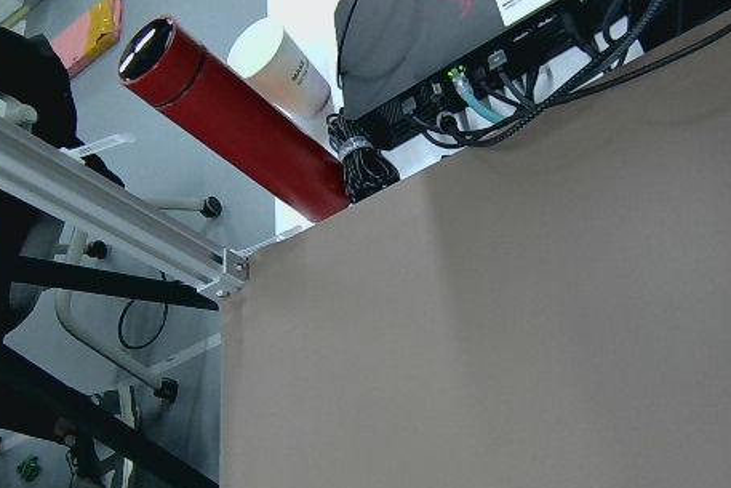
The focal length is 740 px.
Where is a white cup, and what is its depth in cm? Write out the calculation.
Position in the image: (264, 55)
Edge pixels: (243, 32), (321, 110)
Apparent size = √((321 − 243)² + (110 − 32)²) = 110 px
Actual size ≈ 11.0 cm
Depth = focal length × actual size ÷ apparent size = 740 × 11.0 ÷ 110 = 74.0 cm
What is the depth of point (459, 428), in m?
0.481
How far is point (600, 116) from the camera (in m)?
0.525
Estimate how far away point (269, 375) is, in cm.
58.5
